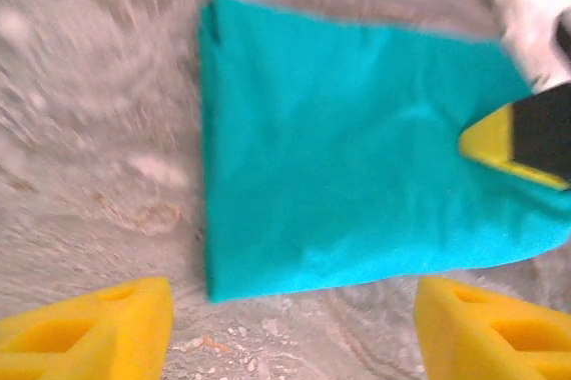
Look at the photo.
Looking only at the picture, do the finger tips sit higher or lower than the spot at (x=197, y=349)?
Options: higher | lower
higher
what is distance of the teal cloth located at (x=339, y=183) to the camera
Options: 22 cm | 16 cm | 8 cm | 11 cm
22 cm
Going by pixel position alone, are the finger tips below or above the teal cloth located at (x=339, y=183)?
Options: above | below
below
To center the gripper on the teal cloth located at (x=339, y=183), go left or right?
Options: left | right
right
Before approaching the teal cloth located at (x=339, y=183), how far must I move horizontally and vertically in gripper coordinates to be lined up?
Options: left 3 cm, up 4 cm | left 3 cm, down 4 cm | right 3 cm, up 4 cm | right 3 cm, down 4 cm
right 3 cm, down 4 cm
